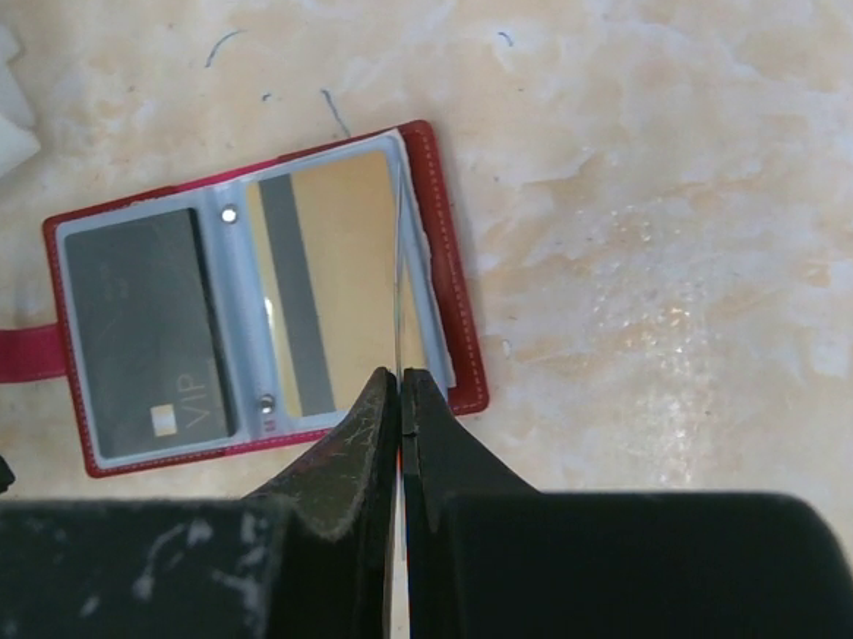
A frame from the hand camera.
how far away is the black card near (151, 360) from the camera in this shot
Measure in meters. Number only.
0.233

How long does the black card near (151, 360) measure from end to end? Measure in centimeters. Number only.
8.5

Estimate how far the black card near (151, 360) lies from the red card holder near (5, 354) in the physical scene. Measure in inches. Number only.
2.2

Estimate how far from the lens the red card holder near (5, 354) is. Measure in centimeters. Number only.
23.5

